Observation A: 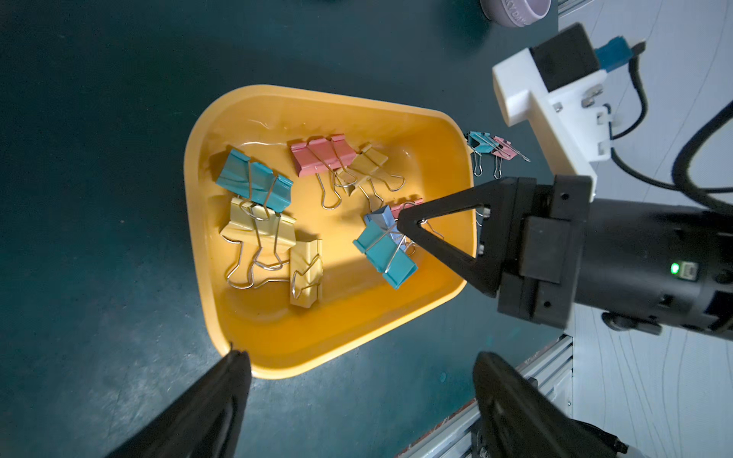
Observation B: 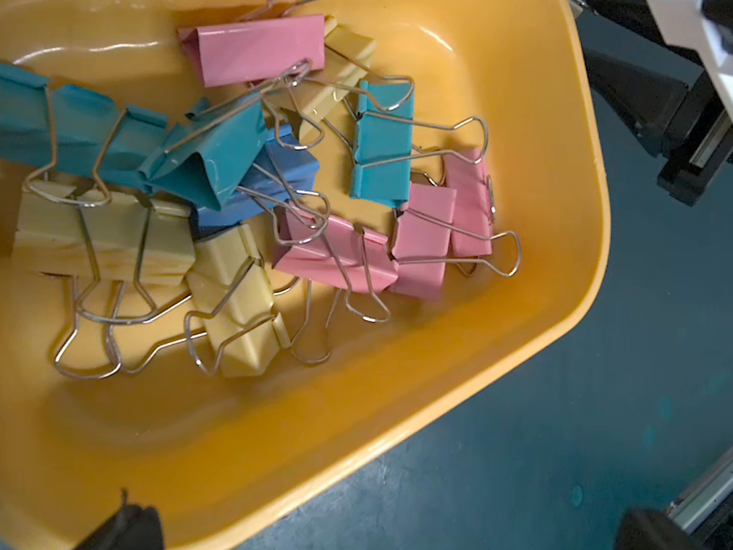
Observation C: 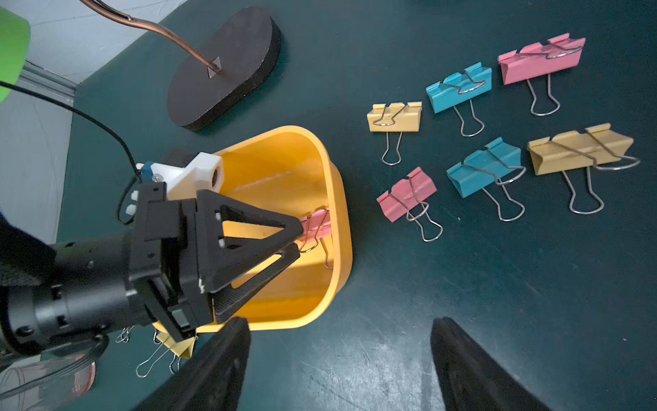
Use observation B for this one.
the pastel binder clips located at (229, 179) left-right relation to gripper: Left.
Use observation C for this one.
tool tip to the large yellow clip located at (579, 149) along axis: 0.108m.
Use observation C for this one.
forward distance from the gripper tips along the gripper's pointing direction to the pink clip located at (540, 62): 0.167m.
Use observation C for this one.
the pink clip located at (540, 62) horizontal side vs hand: Right.
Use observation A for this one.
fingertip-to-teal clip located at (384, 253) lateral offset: Right by 0.017m.
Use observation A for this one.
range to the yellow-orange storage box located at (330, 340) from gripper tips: 0.093m.
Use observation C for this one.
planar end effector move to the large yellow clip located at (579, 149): Right by 0.182m and up by 0.044m.
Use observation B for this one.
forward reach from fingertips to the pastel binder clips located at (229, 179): 0.091m.
